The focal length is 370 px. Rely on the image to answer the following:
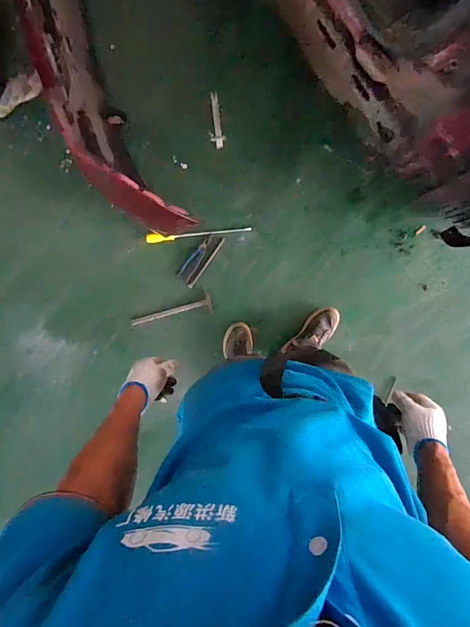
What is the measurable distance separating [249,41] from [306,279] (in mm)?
839

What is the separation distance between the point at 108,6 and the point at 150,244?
83.9cm

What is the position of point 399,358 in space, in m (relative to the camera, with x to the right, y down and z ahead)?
(0.645, 0.177, 1.447)

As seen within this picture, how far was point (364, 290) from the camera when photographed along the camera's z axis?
1378mm

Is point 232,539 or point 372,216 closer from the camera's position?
point 232,539

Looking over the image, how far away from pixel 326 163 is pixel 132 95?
733 millimetres

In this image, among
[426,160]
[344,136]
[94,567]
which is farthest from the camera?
[344,136]

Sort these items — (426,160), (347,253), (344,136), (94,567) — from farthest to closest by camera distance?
(347,253)
(344,136)
(426,160)
(94,567)

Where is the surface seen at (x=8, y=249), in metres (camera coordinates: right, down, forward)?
(-0.902, -0.253, 1.469)

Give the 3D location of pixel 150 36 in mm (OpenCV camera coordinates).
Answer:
(-283, -931, 1239)

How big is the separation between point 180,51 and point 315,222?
0.751 metres

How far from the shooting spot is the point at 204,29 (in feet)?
4.092

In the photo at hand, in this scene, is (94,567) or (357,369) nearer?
(94,567)

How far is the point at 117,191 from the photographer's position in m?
1.295

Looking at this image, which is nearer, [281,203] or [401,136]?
[401,136]

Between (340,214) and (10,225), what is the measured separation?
128.5cm

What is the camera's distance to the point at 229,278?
4.659ft

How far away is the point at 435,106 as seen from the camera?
796 millimetres

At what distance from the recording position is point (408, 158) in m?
0.955

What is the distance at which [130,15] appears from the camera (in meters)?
1.257

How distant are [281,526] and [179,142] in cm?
142.2

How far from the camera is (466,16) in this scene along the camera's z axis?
0.642m

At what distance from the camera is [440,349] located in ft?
4.712
